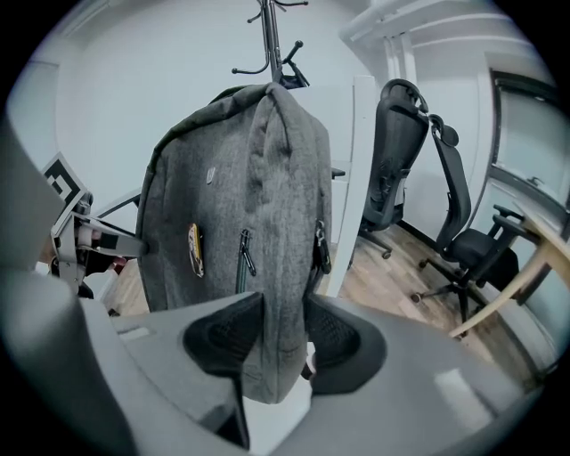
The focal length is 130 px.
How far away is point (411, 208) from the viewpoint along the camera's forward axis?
1.147 metres

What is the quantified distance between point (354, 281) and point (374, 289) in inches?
5.87

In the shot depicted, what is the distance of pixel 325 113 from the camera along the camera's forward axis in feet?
0.433

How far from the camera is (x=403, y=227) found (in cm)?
129.1

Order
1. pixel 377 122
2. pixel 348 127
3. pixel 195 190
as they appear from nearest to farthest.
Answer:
pixel 348 127
pixel 195 190
pixel 377 122

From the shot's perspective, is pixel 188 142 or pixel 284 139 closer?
pixel 284 139

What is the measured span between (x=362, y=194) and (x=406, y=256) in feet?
4.177

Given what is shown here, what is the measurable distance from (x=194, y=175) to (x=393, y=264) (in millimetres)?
1294

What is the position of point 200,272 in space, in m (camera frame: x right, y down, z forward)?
(-0.113, 0.058, 0.155)

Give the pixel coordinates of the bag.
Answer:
(241,179)

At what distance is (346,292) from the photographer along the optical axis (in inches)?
30.66

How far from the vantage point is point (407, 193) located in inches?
45.38

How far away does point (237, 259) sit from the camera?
0.140m

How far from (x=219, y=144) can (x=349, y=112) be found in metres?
0.163

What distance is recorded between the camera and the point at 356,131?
0.130m

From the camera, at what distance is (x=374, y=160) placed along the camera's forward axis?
554mm

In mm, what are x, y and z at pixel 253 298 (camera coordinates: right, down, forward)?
(-25, 53, 92)

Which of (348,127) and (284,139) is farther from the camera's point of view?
(348,127)
